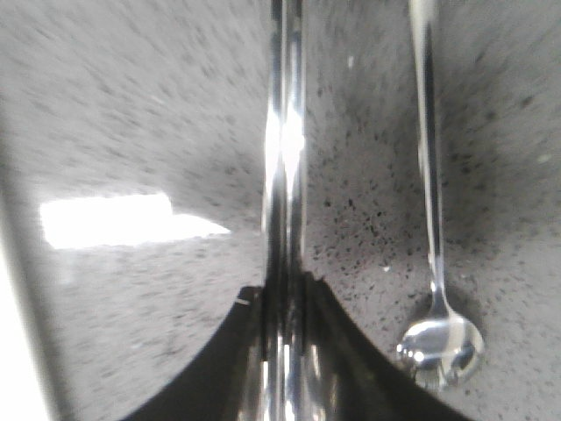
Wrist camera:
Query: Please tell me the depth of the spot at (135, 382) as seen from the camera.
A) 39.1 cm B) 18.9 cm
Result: B
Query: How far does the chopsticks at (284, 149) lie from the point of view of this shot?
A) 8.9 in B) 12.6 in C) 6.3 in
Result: C
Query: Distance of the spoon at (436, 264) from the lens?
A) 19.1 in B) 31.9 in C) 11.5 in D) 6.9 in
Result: D
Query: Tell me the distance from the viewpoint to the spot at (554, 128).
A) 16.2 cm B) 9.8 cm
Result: A
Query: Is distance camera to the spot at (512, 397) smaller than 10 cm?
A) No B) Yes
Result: A
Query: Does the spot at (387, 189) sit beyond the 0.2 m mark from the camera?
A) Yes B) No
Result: B
